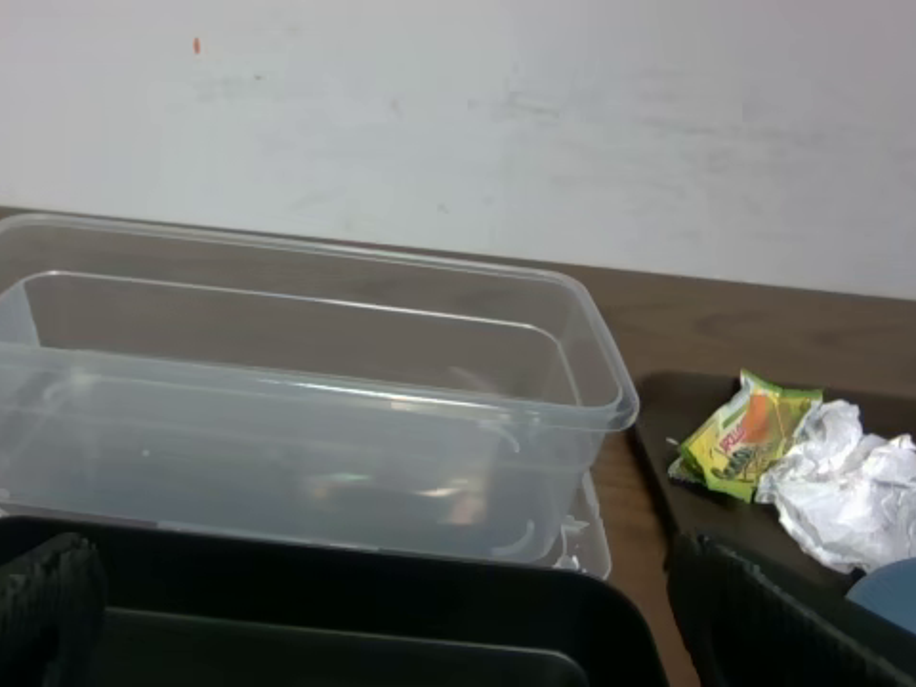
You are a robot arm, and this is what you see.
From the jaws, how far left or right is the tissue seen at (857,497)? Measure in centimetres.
25.4 centimetres to the right, roughly.
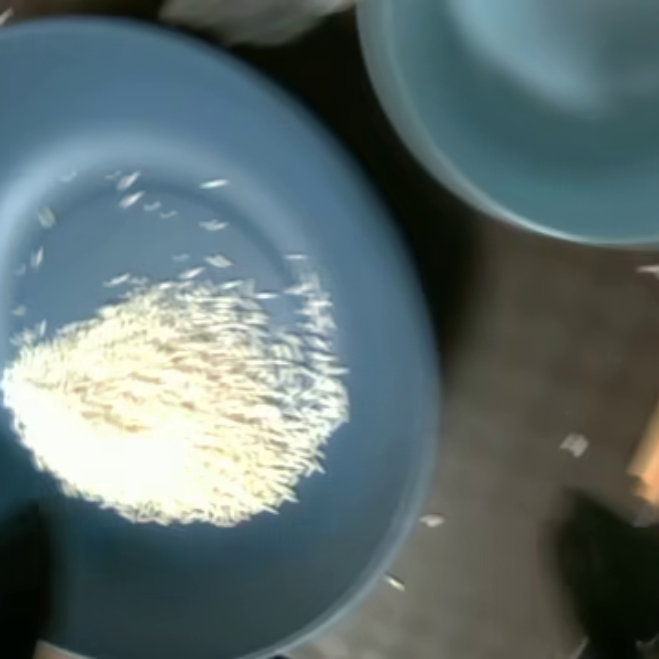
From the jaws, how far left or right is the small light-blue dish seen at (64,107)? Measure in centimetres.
7.1 centimetres to the left, roughly.
